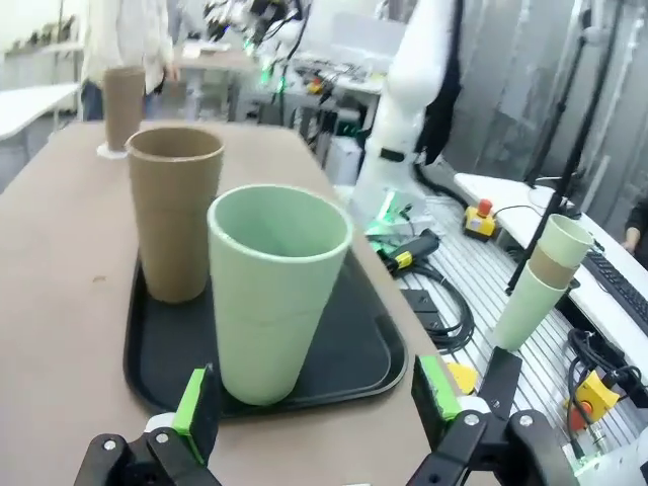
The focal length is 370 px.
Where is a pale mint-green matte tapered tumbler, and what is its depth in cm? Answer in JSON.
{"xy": [279, 240], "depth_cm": 26.1}
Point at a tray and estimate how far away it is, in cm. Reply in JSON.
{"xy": [356, 359], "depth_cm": 33.4}
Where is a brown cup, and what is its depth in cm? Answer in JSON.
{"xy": [174, 161], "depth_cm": 25.1}
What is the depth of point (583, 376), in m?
0.51
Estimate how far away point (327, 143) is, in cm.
219.8
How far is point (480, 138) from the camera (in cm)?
292.5
